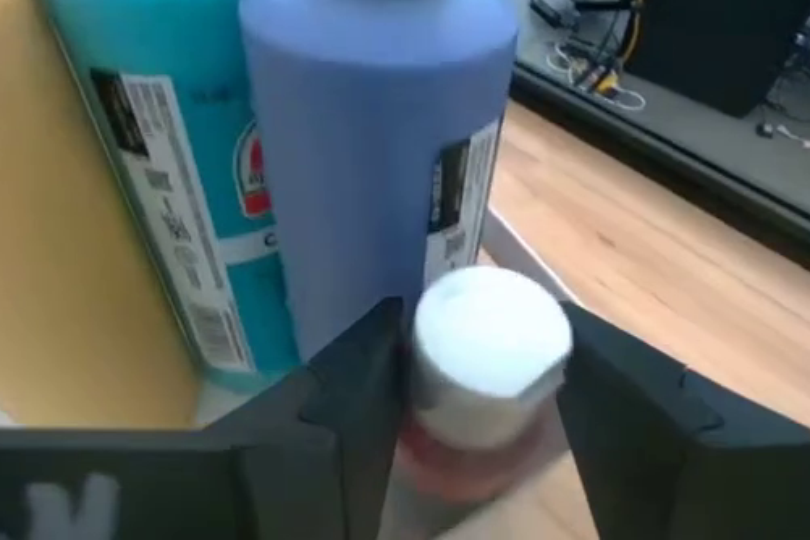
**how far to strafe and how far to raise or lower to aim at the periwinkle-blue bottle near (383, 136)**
Left 1.9 cm, up 4.4 cm.

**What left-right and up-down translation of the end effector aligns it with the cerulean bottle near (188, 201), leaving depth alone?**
Left 6.7 cm, up 2.5 cm.

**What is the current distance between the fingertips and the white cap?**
2.1 cm.

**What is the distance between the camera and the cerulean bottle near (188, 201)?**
11.8 cm.

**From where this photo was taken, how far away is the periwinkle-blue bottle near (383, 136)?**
8.4 cm.

